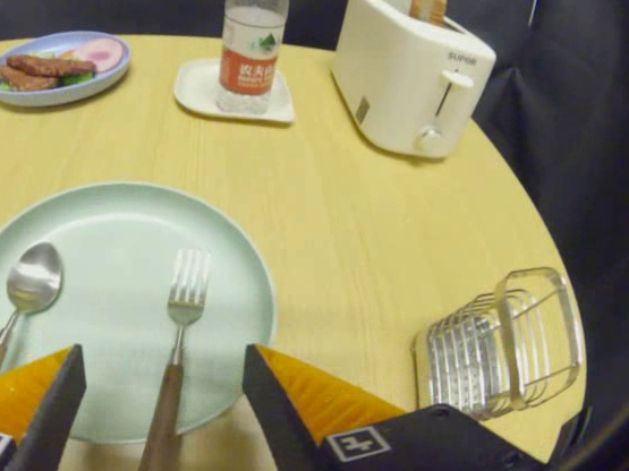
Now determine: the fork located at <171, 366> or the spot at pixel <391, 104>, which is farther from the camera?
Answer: the spot at pixel <391, 104>
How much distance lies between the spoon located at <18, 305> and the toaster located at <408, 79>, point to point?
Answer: 39.8 centimeters
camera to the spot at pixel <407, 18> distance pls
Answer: 30.3 centimeters
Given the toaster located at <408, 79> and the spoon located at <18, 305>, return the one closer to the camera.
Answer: the spoon
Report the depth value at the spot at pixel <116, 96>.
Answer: 35.6 centimeters
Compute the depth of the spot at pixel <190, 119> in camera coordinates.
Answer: 36.4 centimeters
